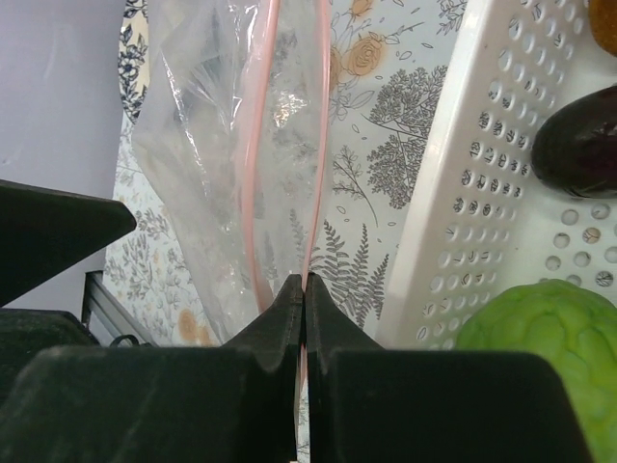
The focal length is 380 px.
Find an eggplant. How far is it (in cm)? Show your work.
Location: (575, 144)
Edges: (574, 101), (574, 195)
Size in pixels = 195 - 101 = 94 px
True size: about 3.8 cm
Depth = focal length * true size / size in pixels = 380 * 3.8 / 94 = 15.4 cm
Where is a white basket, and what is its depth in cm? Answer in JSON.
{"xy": [487, 231], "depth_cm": 17.6}
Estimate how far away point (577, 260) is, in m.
0.18
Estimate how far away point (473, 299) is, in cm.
18.9
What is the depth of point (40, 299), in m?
0.59
